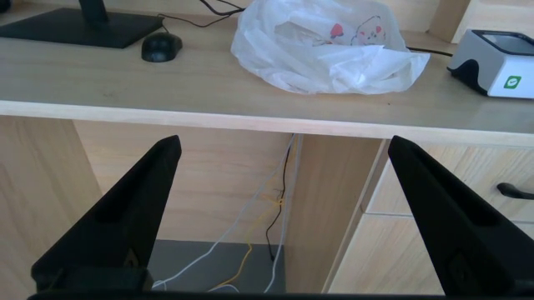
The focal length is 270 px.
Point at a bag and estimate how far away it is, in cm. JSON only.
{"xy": [324, 46], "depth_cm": 26.9}
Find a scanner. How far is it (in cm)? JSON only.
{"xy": [496, 63], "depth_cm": 37.2}
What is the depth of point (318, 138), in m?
0.62
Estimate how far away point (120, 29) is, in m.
0.47
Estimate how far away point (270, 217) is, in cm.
100.7
